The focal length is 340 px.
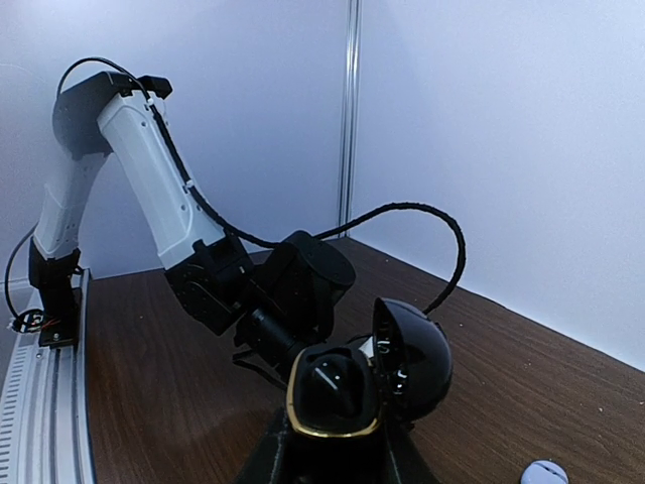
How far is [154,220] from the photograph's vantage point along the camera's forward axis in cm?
29.9

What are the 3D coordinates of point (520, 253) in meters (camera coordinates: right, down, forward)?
(0.378, 0.027, 0.596)

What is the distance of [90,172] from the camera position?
1.176ft

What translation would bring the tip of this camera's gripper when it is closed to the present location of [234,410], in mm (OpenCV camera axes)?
(-107, 140, 253)

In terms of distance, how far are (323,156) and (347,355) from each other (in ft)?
2.998

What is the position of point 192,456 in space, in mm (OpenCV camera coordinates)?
(-134, 215, 275)

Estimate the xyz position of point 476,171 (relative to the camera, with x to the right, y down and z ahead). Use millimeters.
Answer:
(313, -142, 662)

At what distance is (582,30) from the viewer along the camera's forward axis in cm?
41.3

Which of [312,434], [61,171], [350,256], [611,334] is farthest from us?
[350,256]

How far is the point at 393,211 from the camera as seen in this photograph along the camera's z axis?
881 mm

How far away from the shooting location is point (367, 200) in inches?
37.96

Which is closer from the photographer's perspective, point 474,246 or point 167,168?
point 167,168

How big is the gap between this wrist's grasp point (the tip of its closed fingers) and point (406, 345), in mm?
35

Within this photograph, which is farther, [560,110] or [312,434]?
[560,110]

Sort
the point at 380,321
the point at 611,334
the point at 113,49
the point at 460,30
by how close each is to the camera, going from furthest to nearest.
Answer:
the point at 460,30 → the point at 113,49 → the point at 611,334 → the point at 380,321

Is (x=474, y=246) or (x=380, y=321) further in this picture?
(x=474, y=246)

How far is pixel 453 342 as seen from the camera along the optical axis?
0.498 m

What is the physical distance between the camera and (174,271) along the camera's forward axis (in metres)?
0.299

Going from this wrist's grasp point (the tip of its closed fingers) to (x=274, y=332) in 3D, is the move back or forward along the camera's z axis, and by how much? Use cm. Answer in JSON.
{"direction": "forward", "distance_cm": 20.5}

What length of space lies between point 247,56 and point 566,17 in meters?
0.712

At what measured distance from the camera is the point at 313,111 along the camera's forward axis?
898 millimetres

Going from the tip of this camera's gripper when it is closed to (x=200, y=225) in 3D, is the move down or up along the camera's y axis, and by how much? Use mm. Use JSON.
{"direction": "up", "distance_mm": 68}

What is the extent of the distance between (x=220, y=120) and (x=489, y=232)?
65.6 centimetres

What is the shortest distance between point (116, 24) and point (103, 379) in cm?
69.1

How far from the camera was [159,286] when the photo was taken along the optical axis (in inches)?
24.52

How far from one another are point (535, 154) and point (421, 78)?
340 mm

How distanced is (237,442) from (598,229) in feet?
2.054
